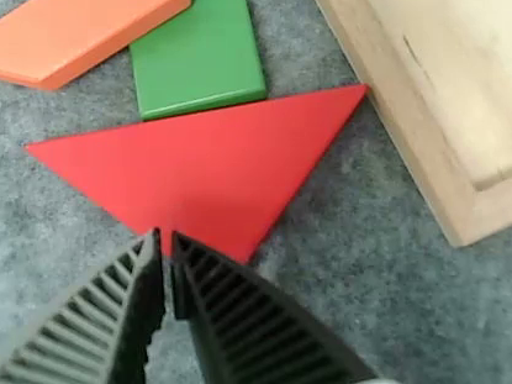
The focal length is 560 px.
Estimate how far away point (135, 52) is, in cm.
16.4
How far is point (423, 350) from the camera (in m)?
0.143
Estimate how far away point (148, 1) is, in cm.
15.8
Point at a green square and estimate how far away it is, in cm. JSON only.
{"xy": [196, 62], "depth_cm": 16.1}
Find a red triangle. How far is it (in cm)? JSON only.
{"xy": [210, 175], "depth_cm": 14.9}
